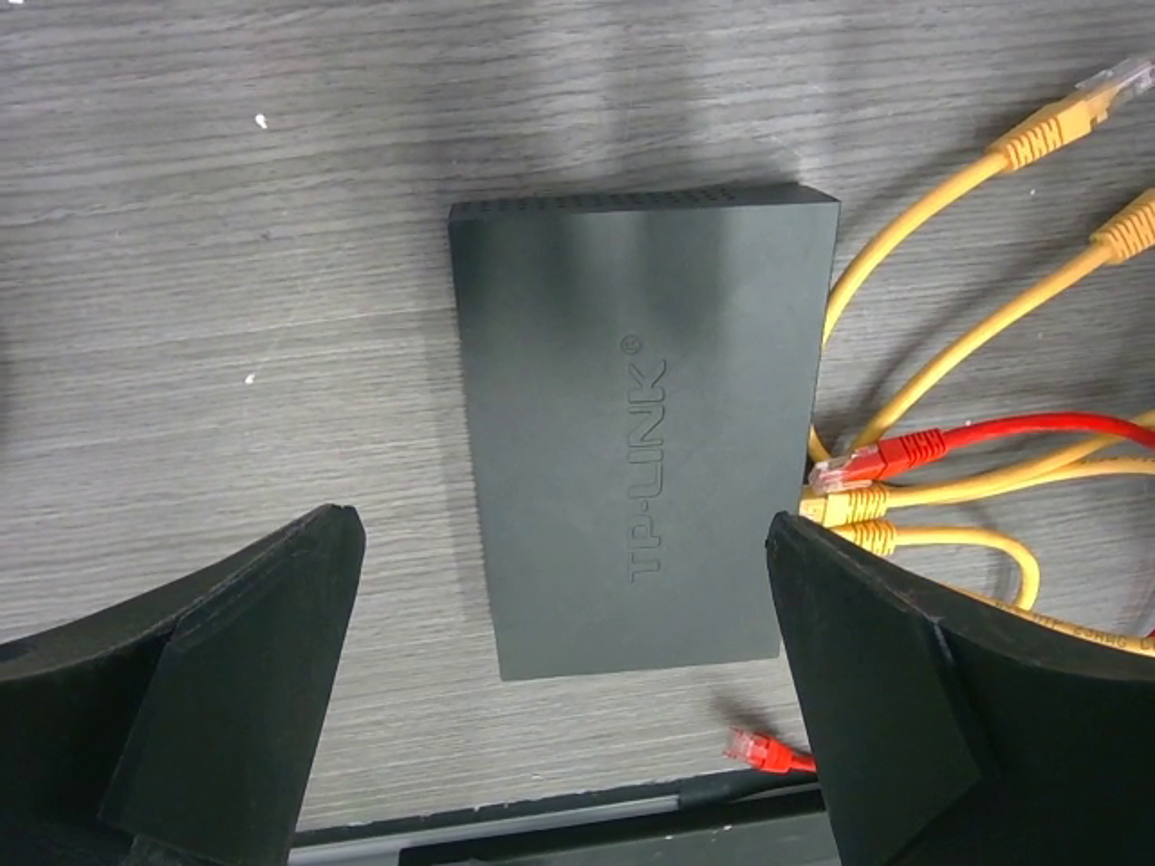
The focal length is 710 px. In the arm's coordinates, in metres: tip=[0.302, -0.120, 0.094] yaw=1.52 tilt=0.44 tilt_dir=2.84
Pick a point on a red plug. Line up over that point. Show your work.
Red plug: pixel (760, 749)
Spot straight below the gripper: (541, 414)
Gap right in the picture ≈ 0.094 m
Gap up in the picture ≈ -0.175 m
Picture right, in the arm's axes = (cos(yaw), sin(yaw)) = (cos(1.52), sin(1.52)) = (0.051, 0.999)
Picture up, in the arm's axes = (-sin(yaw), cos(yaw)) = (-0.999, 0.051)
Move = gap right × picture right + gap up × picture up = 0.094 × (0.051, 0.999) + (-0.175) × (-0.999, 0.051) = (0.180, 0.085) m
Goal = tip + move = (0.302, -0.120) + (0.180, 0.085) = (0.482, -0.035) m
Length of the move = √(0.180² + 0.085²) = 0.199 m
Already lined up (within 0.02 m)? 0.199 ≥ 0.02, so no
